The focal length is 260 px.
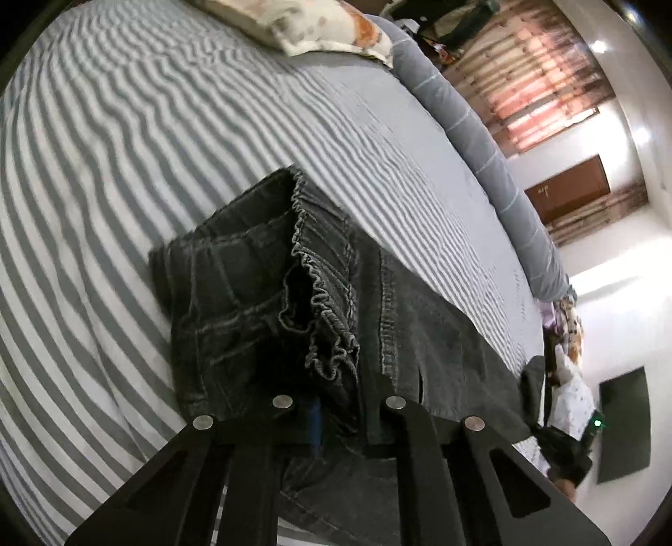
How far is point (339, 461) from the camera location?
5.58 inches

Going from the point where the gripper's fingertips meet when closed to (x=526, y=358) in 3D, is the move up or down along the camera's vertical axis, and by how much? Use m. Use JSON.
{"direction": "down", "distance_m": 0.178}

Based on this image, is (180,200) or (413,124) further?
(413,124)

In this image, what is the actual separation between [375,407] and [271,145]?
7.82 inches

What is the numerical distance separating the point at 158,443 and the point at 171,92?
0.24 metres

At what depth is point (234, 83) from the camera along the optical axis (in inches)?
6.94

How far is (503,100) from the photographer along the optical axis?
6.177ft

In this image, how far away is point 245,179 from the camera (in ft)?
0.53

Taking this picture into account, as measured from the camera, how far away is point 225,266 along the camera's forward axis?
0.13 metres

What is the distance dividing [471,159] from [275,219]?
847 millimetres

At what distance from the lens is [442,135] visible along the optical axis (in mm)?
630

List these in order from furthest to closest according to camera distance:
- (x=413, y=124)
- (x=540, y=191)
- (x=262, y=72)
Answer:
(x=540, y=191) → (x=413, y=124) → (x=262, y=72)

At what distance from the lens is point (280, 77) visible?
0.733 ft

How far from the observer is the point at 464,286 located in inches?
13.66

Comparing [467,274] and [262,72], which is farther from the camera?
[467,274]

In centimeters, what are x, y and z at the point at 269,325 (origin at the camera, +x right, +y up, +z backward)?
(-3.5, -2.1, -12.8)

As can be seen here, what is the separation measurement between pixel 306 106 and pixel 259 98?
62 millimetres

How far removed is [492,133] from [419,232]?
9.947 ft

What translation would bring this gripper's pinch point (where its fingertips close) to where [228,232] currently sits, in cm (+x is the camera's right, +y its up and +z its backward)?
(-6.2, 6.4, -0.7)

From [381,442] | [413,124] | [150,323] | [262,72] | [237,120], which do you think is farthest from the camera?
[413,124]

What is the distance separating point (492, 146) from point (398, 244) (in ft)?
2.65

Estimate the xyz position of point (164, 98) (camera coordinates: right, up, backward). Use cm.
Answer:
(-13.4, 14.3, -12.8)

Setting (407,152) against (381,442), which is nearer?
(381,442)

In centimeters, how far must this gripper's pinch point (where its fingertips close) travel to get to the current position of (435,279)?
20.0

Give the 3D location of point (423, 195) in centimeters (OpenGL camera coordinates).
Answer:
(12.6, 12.8, -34.6)

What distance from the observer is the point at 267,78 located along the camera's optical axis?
0.681ft

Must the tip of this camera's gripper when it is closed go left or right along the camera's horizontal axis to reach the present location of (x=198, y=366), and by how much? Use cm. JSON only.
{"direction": "left", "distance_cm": 6.5}
